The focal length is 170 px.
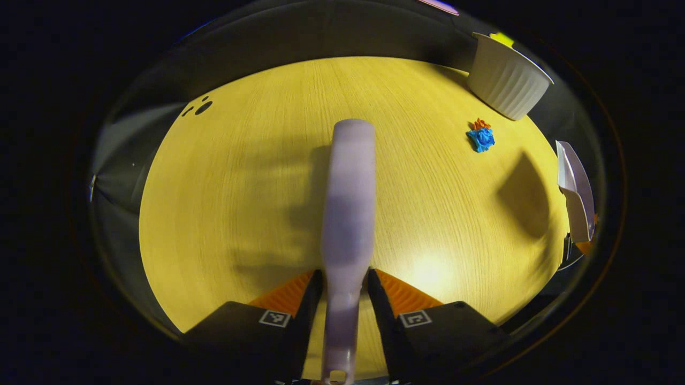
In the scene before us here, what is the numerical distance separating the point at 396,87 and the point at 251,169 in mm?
266

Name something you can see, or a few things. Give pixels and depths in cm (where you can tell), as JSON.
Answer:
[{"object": "table", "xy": [225, 214], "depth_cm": 15.3}, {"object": "broom", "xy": [347, 214]}]

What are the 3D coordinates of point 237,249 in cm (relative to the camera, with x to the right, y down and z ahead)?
(-10.6, 6.2, 14.2)

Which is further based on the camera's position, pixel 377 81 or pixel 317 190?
pixel 377 81

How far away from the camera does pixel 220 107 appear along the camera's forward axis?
0.216 m

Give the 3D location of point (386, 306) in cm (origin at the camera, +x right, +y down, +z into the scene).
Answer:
(2.7, 7.8, 8.2)

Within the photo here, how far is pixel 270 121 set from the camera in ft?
0.637

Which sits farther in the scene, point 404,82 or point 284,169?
point 404,82

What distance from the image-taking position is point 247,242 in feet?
0.474

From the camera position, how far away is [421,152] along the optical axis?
0.180 metres

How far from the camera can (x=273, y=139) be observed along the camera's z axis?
0.183 m

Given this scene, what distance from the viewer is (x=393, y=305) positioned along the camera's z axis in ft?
0.270

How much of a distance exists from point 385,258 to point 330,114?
0.200m

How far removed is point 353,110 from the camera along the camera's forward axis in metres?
0.201

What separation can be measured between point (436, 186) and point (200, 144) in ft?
1.103

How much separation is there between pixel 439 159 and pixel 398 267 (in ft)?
0.477

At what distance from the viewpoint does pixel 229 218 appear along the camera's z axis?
15.2 centimetres
